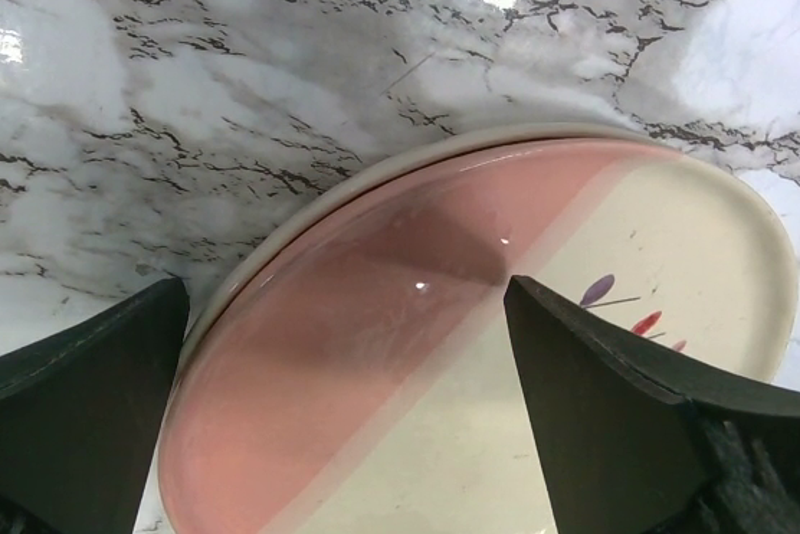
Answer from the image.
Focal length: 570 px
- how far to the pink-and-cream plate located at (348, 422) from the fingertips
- 2.2 inches away.
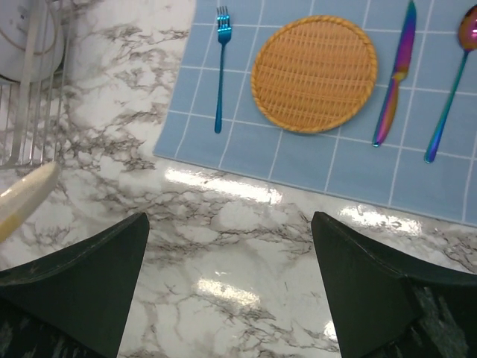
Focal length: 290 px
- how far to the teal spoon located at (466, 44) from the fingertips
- 16.5 inches away.
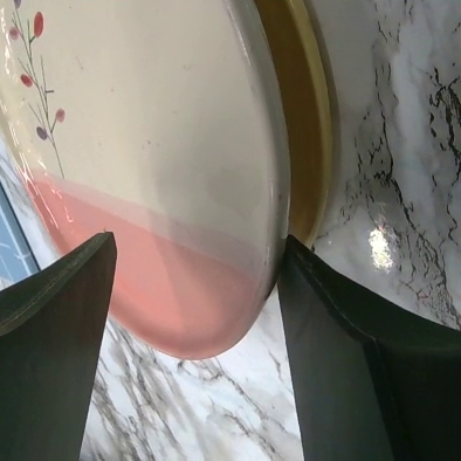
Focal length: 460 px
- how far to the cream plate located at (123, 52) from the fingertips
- 3.0 inches away.
